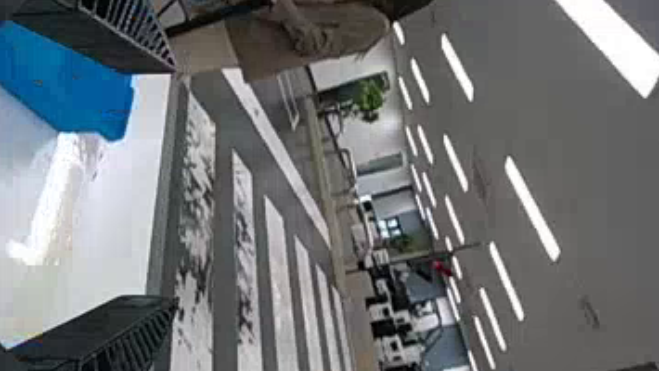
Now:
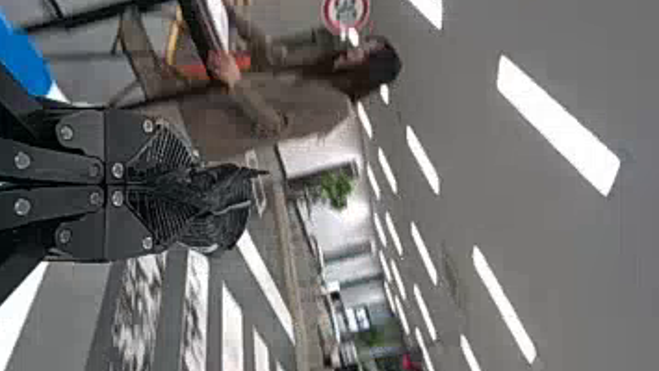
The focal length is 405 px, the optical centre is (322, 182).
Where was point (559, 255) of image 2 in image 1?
[592, 160]
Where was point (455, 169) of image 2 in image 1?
[491, 77]
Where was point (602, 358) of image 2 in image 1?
[623, 255]
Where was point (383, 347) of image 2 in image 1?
[413, 254]
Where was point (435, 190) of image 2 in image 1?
[469, 97]
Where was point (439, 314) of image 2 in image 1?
[468, 220]
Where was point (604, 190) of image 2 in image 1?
[645, 91]
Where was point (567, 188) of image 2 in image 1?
[606, 92]
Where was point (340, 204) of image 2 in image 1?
[372, 118]
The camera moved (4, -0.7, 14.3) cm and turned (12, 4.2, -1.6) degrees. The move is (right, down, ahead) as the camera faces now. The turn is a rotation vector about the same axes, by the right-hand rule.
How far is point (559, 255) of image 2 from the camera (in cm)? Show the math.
Same point in image 1: (592, 160)
Lens distortion: small
Without the rotation = (592, 160) rotated by (-12, -4.2, 1.6) degrees = (553, 251)
Shift in x = 553 - 559 = -6 px, too small to triangulate
Depth by eye ~ 295.1 cm
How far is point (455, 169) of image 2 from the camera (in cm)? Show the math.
Same point in image 1: (491, 77)
Lens distortion: small
Without the rotation = (491, 77) rotated by (-12, -4.2, 1.6) degrees = (454, 170)
Shift in x = 454 - 455 = -1 px, too small to triangulate
Depth by eye ~ 460.1 cm
